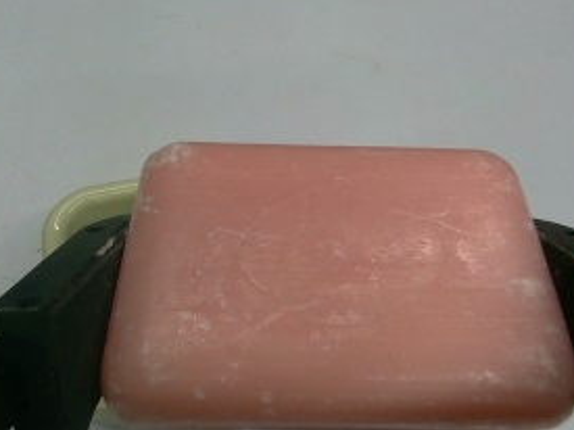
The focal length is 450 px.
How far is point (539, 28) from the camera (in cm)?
31.6
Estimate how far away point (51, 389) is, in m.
0.063
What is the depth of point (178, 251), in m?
0.074
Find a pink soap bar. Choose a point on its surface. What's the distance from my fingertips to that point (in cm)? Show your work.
Where the fingertips would meet: at (318, 243), depth ≈ 11.4 cm
Pink soap bar: at (337, 303), depth ≈ 7.0 cm
Forward = object depth - fingertip depth = 7.0 - 11.4 = -4.4 cm
Right of the fingertips ≈ -0.1 cm
Down from the fingertips ≈ 0.7 cm
Straight-line distance = √(forward² + right² + down²) = √((-4.4)² + (-0.1)² + 0.7²) = 4.5 cm
